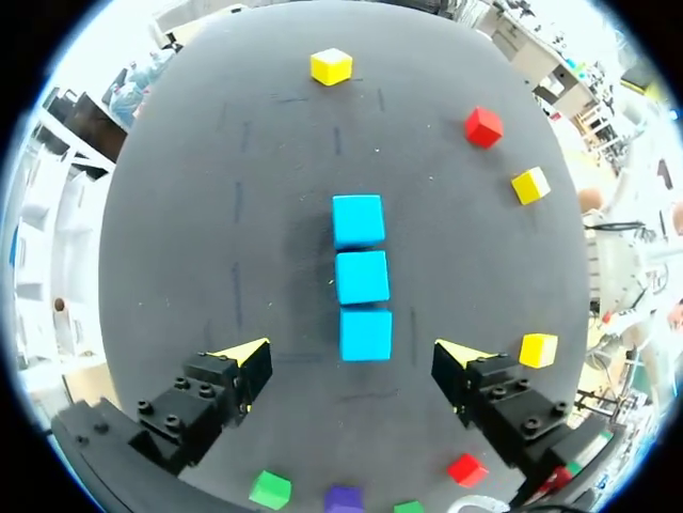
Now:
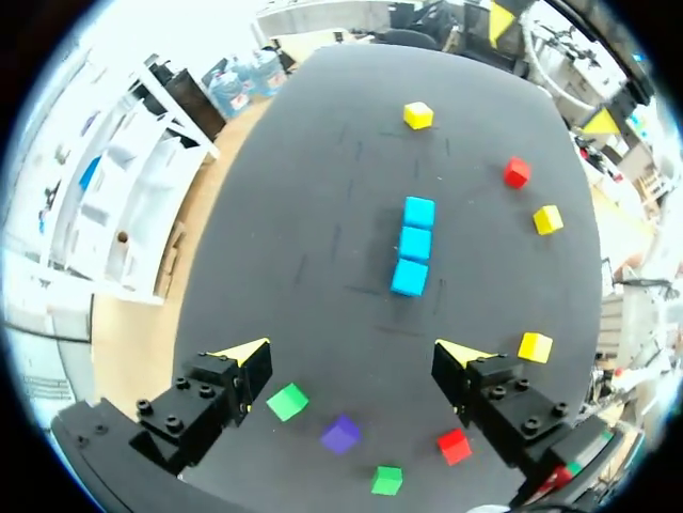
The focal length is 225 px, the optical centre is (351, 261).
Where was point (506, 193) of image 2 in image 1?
[474, 157]
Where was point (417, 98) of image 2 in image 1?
[327, 46]
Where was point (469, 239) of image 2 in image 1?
[439, 237]
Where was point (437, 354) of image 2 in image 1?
on the gripper
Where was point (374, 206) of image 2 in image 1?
[281, 220]
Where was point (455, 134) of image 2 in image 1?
[387, 83]
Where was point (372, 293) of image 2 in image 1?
[314, 358]
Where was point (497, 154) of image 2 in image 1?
[450, 104]
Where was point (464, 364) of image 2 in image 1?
on the gripper
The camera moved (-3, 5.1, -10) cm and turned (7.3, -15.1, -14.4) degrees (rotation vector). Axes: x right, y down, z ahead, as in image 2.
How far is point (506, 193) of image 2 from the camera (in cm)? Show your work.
Same point in image 1: (474, 157)
Lens distortion: too large to triangulate
Estimated depth ≈ 25.6 cm
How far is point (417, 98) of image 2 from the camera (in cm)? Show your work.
Same point in image 1: (327, 46)
Lens distortion: too large to triangulate
Estimated depth ≈ 31.8 cm
